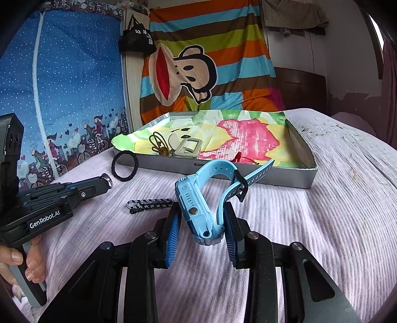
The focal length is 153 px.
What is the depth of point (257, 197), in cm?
16.9
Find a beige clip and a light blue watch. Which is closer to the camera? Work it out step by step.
Beige clip: at (186, 148), depth ~ 24.0 cm
Light blue watch: at (196, 199), depth ~ 10.1 cm
Compare the depths: 10.1 < 24.0
Closer: light blue watch
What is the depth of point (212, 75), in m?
1.28
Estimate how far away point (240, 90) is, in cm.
119.6
